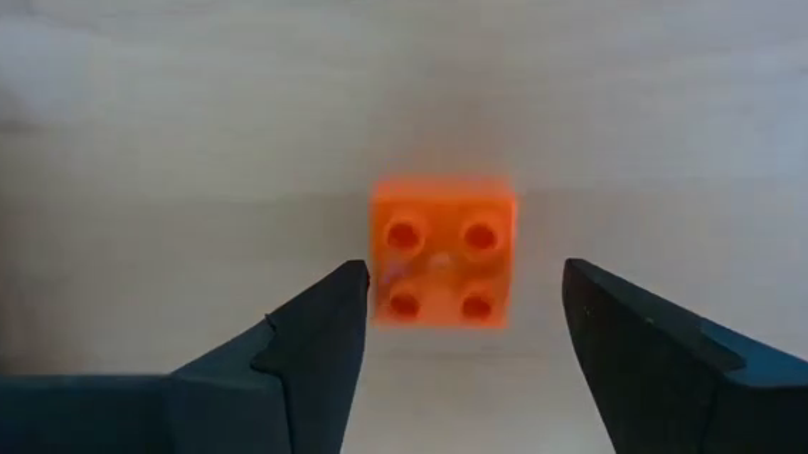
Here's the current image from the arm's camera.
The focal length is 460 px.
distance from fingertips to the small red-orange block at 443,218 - 0.017 m
